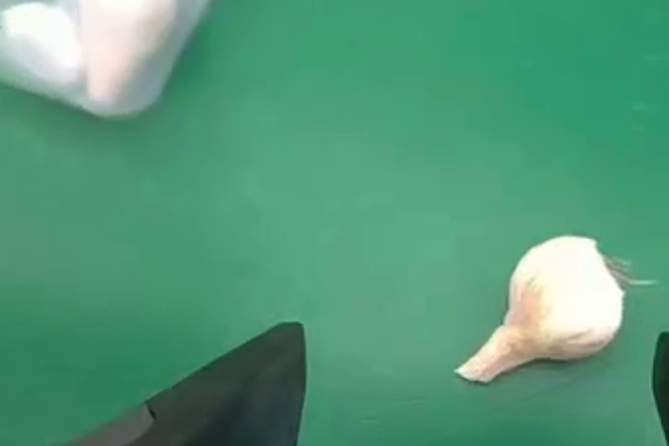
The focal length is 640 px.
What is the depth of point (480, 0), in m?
0.308
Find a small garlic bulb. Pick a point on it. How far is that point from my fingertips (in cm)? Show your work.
Where the fingertips would meet: pixel (486, 353), depth ≈ 10.9 cm
Small garlic bulb: pixel (563, 320), depth ≈ 23.1 cm
Ahead = object depth - fingertip depth = 23.1 - 10.9 = 12.2 cm
Right of the fingertips ≈ 4.0 cm
Down from the fingertips ≈ 0.9 cm
Distance = sqrt(ahead^2 + right^2 + down^2) = sqrt(12.2^2 + 4.0^2 + 0.9^2) = 12.9 cm
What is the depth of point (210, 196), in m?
0.292
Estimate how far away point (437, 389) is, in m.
0.263
